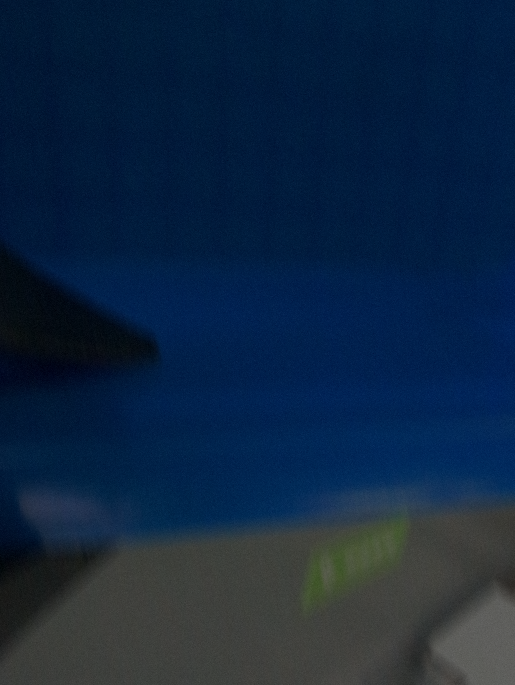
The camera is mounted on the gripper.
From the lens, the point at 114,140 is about 8.0 inches away.
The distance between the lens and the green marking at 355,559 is 78.1 inches.
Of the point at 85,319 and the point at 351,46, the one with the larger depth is the point at 351,46.
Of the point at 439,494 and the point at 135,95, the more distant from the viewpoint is the point at 135,95.
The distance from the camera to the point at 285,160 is 8.7 inches.
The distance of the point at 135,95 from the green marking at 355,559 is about 81.1 inches.
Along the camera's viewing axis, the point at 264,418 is 3.1 inches out.
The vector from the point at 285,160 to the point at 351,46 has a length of 2.0 inches.
